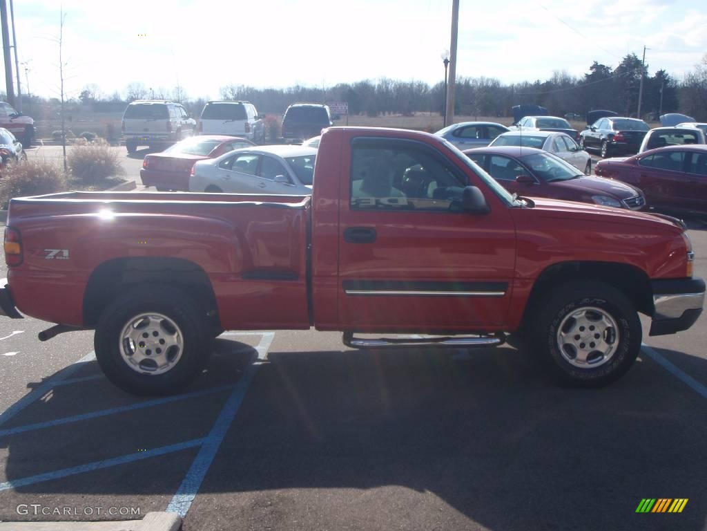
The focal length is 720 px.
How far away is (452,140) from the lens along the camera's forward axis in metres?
20.3

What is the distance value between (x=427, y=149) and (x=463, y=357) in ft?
6.79

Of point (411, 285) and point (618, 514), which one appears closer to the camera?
point (618, 514)

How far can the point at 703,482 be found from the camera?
164 inches

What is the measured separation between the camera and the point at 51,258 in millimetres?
5500

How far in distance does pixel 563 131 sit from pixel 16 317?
22.8 m

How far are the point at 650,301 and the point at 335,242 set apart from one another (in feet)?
8.46

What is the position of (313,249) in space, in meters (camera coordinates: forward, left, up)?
(5.41, 0.30, 0.12)

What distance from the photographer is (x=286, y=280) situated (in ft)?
18.0

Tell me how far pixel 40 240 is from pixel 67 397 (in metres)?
1.24

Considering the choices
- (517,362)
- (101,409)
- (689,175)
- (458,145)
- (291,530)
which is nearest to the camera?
(291,530)

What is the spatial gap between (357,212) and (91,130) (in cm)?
4192

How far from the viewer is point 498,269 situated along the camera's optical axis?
5461 millimetres

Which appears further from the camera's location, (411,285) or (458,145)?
(458,145)

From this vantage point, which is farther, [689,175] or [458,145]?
[458,145]

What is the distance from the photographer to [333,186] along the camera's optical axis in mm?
5465

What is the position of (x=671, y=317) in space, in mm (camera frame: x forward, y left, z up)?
(5668, -2520, -413)

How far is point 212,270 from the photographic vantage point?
18.0 ft

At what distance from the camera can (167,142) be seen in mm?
27891

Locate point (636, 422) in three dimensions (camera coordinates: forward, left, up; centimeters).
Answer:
(502, -199, -110)

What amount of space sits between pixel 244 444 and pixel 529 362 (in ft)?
9.42

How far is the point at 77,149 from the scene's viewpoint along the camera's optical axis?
19.7 meters

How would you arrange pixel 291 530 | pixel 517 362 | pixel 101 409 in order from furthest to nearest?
1. pixel 517 362
2. pixel 101 409
3. pixel 291 530
